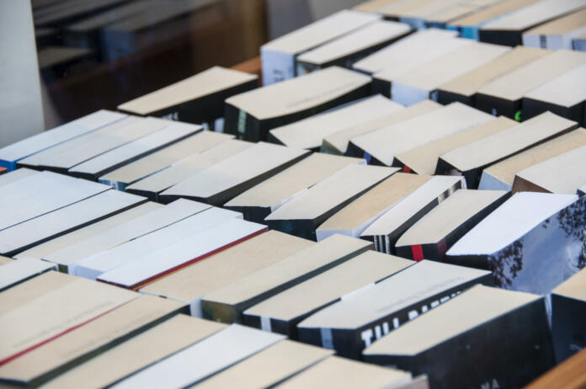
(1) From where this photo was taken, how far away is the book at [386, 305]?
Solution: Approximately 69 centimeters.
